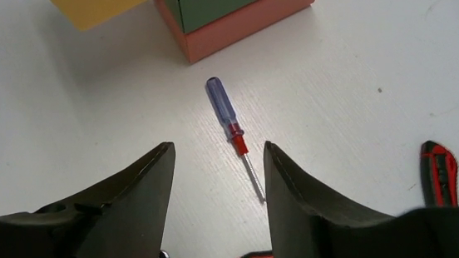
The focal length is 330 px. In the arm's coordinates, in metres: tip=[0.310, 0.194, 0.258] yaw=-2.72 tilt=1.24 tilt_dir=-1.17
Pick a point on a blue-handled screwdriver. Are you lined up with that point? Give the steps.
Blue-handled screwdriver: pixel (219, 101)
Spot straight below the gripper: (214, 201)
Error right in the image ≈ 0.004 m
Error up in the image ≈ 0.118 m
Image right, in the arm's axes = (cos(yaw), sin(yaw)) = (cos(-2.72), sin(-2.72)) = (-0.912, -0.409)
Image up, in the arm's axes = (-sin(yaw), cos(yaw)) = (0.409, -0.912)
Move = error right × image right + error up × image up = 0.004 × (-0.912, -0.409) + 0.118 × (0.409, -0.912) = (0.045, -0.109) m
Goal = tip + move = (0.310, 0.194) + (0.045, -0.109) = (0.355, 0.085) m
Distance to move = √(0.045² + (-0.109)²) = 0.118 m
Lined up (within 0.02 m)? 0.118 ≥ 0.02, so no
